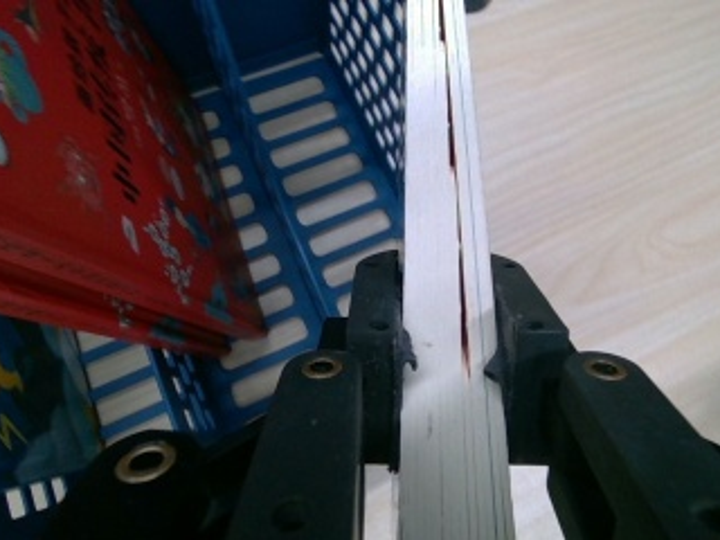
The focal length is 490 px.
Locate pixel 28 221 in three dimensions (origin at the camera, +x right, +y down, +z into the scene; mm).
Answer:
(-75, -11, 116)

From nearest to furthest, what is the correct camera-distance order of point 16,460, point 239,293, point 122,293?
1. point 122,293
2. point 16,460
3. point 239,293

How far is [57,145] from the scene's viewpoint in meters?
0.140

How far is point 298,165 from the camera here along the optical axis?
35.3cm

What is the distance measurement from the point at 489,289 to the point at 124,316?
152 mm

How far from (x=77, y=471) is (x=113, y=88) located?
0.654ft

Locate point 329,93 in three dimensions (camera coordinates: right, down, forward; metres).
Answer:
(-0.022, -0.132, 0.368)

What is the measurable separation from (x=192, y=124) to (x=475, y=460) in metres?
0.298

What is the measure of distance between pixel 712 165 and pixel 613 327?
165mm

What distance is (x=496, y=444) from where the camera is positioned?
0.077 m

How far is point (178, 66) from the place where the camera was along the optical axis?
34.3 centimetres

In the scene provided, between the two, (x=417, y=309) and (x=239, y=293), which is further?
(x=239, y=293)

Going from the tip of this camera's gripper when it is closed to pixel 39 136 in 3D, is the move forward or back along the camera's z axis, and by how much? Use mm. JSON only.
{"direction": "forward", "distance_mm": 20}

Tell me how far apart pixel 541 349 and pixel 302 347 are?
25.2 centimetres

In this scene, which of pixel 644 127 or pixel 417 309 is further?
pixel 644 127

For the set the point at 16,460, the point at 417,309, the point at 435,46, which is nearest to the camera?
the point at 417,309

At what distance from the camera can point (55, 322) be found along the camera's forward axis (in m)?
0.160

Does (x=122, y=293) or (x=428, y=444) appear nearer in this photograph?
(x=428, y=444)

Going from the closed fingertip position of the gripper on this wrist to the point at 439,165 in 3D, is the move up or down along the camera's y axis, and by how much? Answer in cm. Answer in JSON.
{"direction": "up", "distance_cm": 3.1}

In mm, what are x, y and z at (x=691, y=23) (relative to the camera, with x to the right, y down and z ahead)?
(292, -217, 406)

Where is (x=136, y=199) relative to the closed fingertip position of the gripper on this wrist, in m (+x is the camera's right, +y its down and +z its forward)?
(-0.098, -0.033, 0.070)

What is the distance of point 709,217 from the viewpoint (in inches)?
13.98

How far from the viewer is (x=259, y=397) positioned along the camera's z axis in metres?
0.310

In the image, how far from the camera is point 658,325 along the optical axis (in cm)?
33.1

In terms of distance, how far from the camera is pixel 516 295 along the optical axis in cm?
8.9

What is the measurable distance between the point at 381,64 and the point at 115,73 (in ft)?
0.440

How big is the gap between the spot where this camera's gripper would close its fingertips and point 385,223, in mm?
235
